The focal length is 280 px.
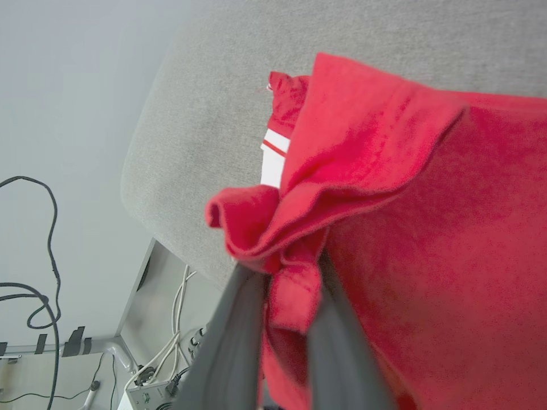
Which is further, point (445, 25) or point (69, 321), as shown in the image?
point (69, 321)

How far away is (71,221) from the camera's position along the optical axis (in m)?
0.829

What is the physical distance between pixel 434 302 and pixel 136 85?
0.901 metres

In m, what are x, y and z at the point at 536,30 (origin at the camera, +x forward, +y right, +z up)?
(0.141, 0.146, 0.097)

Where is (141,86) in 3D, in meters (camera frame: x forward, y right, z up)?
(0.798, -0.381, 0.342)

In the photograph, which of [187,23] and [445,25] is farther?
[187,23]

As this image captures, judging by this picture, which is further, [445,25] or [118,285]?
[118,285]

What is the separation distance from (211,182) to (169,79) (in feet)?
0.941

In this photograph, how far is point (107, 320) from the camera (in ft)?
3.558

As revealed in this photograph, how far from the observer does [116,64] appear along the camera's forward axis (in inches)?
29.83

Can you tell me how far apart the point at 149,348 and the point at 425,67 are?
3.881ft

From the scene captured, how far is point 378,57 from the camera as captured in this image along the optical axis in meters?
0.205

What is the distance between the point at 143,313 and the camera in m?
1.112

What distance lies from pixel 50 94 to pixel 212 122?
544 millimetres

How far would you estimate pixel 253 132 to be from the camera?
286mm

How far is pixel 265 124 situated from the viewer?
27.7 cm

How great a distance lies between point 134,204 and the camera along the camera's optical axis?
1.584 feet

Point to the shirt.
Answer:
(487, 227)
